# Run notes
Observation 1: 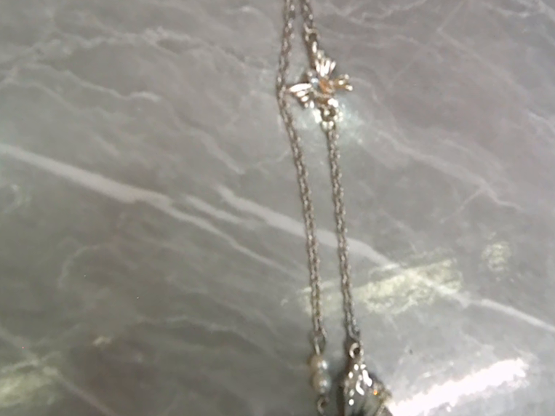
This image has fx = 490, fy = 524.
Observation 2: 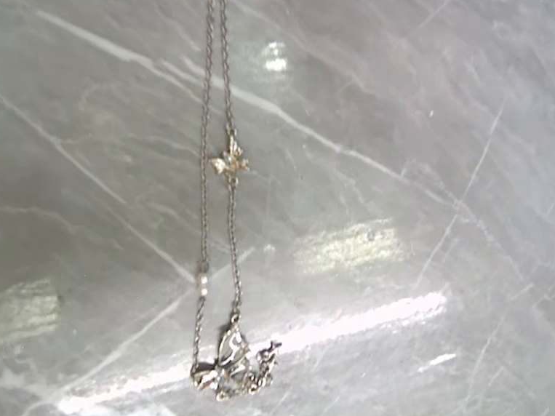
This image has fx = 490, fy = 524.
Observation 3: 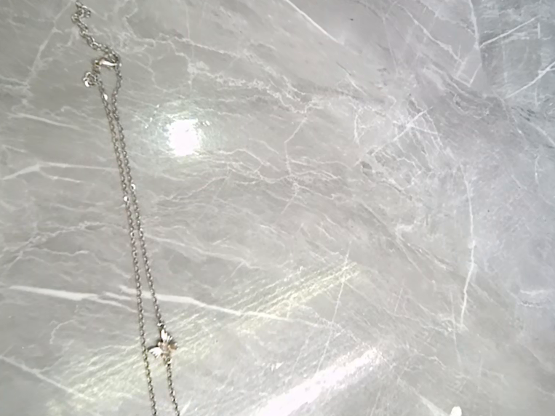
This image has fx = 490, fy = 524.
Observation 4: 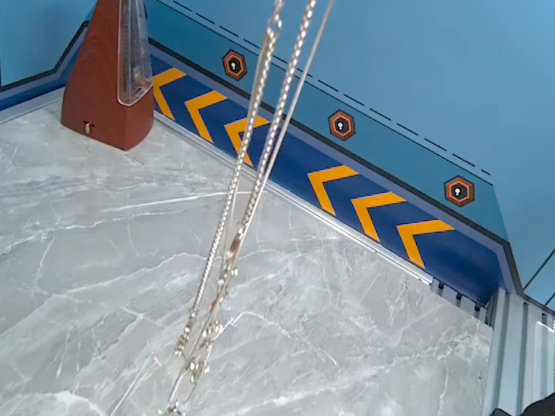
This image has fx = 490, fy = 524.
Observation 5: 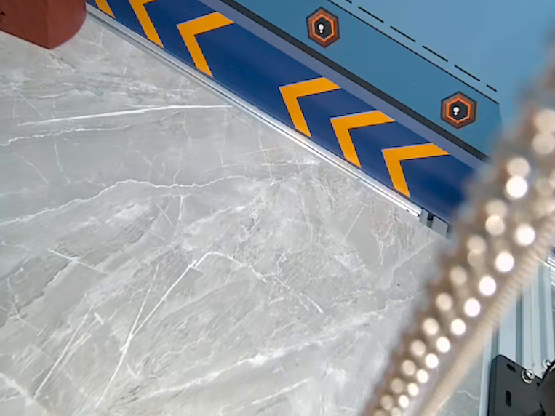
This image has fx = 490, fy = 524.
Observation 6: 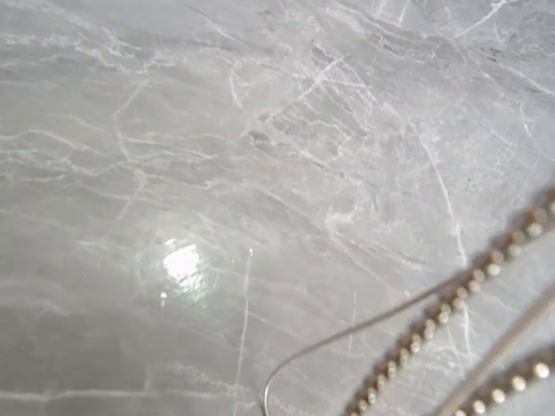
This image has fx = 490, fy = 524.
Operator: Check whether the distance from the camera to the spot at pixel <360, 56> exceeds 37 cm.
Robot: no
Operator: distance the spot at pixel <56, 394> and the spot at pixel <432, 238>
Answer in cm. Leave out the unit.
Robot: 14.3
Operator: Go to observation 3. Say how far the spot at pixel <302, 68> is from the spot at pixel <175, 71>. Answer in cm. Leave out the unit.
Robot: 6.8
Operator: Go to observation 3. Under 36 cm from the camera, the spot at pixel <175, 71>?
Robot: yes
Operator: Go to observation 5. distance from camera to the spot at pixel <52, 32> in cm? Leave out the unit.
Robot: 55.7
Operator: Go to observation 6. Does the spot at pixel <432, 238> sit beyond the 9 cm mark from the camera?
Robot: yes
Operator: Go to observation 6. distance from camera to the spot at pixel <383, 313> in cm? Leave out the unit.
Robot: 18.5
